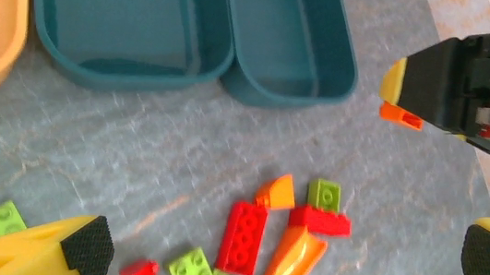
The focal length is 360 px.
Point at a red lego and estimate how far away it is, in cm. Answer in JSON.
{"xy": [245, 230], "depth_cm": 35.0}
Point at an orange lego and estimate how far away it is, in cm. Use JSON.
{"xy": [300, 250], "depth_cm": 36.6}
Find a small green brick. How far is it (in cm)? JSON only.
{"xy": [191, 273], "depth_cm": 31.2}
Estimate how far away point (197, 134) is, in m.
0.37
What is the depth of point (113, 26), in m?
0.36
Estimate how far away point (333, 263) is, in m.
0.41
